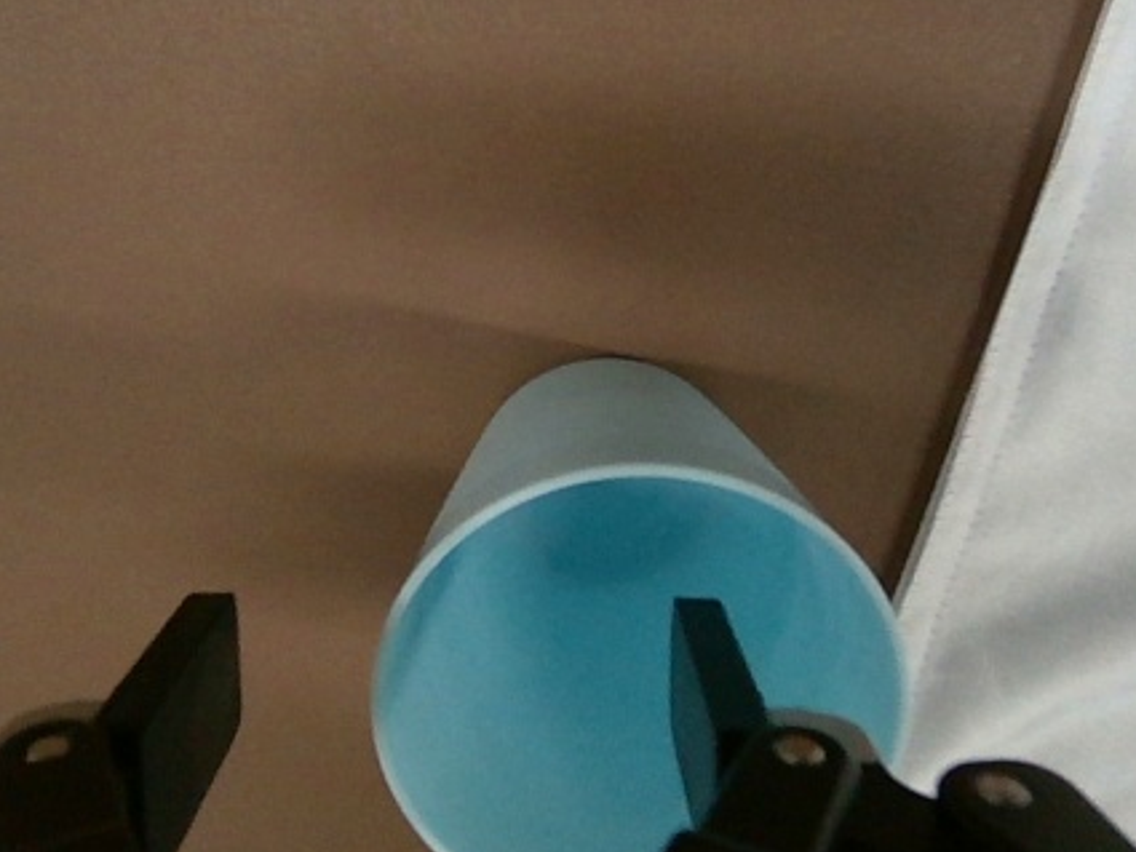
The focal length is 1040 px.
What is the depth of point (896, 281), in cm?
21.8
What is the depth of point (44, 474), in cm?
22.9
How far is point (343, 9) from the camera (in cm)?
20.6
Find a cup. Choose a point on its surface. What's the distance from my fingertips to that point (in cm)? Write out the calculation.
Where the fingertips would meet: at (451, 680), depth ~ 16.4 cm
Cup: at (610, 498), depth ~ 23.1 cm
Forward = object depth - fingertip depth = 23.1 - 16.4 = 6.7 cm
Right of the fingertips ~ 3.1 cm
Down from the fingertips ~ -1.6 cm
Distance = sqrt(forward**2 + right**2 + down**2) = sqrt(6.7**2 + 3.1**2 + (-1.6)**2) = 7.6 cm
